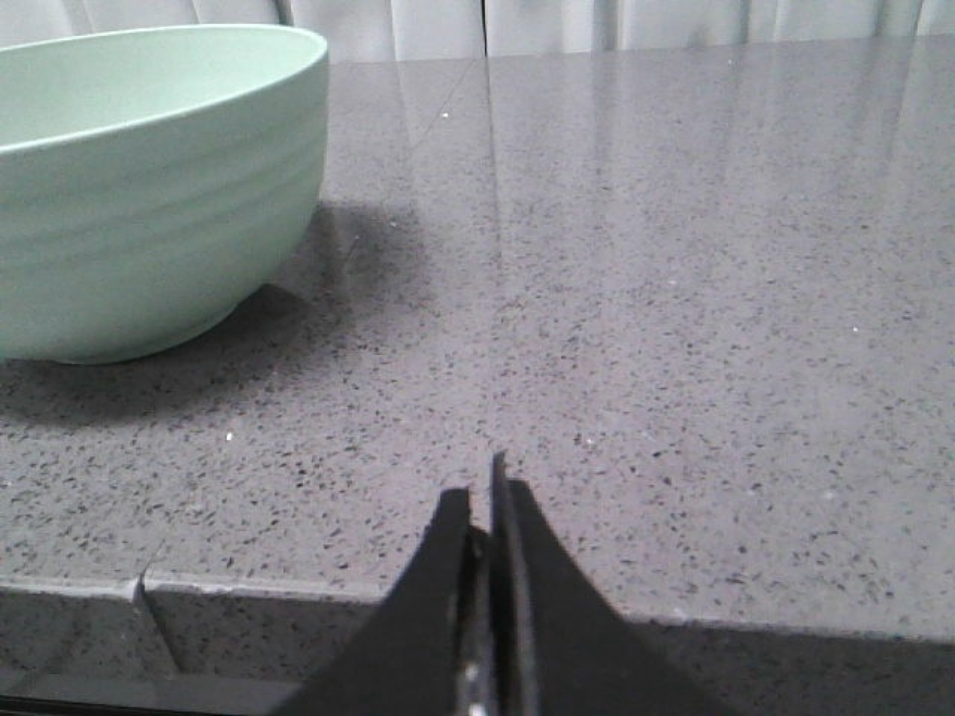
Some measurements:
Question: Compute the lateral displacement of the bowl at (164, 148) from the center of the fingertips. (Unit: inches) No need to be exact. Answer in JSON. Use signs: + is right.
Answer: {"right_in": -4}

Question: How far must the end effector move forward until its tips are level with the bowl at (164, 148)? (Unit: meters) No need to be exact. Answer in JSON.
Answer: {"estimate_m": 0.12}

